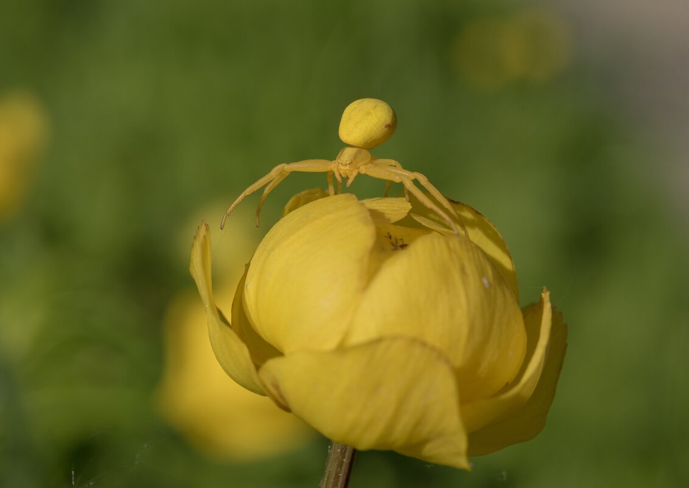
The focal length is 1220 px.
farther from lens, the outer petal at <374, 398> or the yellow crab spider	The yellow crab spider.
